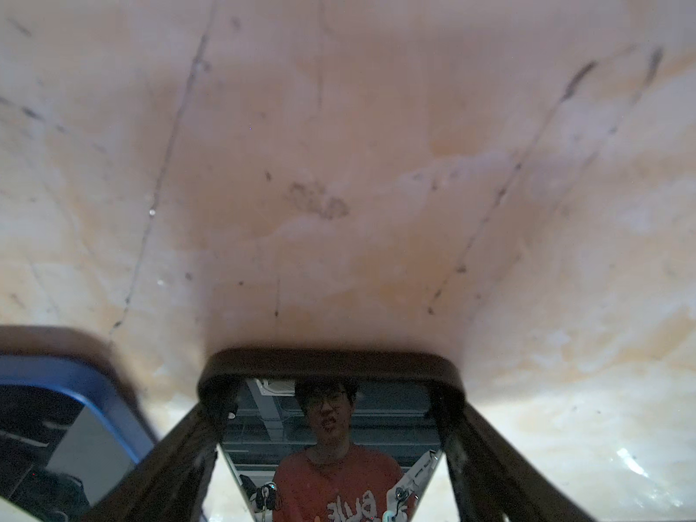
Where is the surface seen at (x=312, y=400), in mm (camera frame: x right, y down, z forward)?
(-10, 38, 85)

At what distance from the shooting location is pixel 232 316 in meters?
0.074

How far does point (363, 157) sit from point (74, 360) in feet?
0.307

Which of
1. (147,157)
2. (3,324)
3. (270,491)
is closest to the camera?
(147,157)

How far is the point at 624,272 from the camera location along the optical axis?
7.2 cm

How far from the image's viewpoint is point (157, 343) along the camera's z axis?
0.079 meters

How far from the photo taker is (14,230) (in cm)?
5.8

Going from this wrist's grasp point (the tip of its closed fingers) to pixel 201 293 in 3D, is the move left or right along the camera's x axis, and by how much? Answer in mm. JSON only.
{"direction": "left", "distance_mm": 29}

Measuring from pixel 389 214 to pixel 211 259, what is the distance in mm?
40

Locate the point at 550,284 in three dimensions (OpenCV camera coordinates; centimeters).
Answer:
(4.8, 0.5, 7.3)

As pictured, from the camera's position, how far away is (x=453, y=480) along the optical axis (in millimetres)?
90

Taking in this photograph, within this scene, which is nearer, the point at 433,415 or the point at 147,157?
the point at 147,157

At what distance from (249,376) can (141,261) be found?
0.127ft

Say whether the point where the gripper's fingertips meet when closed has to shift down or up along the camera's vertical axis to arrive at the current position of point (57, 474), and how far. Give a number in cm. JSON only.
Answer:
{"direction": "down", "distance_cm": 2.5}

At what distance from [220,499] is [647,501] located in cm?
20.5

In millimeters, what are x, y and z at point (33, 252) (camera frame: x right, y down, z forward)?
(-71, -2, 61)

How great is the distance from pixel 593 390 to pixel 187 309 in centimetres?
12.3

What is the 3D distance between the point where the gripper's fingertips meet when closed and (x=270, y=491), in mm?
34

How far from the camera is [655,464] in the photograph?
0.129 metres

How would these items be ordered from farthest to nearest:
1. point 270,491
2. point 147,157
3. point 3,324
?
point 270,491
point 3,324
point 147,157

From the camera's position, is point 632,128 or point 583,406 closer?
point 632,128

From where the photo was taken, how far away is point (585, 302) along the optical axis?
0.251 feet

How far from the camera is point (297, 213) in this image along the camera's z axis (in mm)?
59

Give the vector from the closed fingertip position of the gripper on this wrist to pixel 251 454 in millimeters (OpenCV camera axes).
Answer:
(-25, 12, 2)

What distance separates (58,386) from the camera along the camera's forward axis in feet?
0.234

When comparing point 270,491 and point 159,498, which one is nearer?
point 159,498

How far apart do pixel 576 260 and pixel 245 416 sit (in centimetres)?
9.5
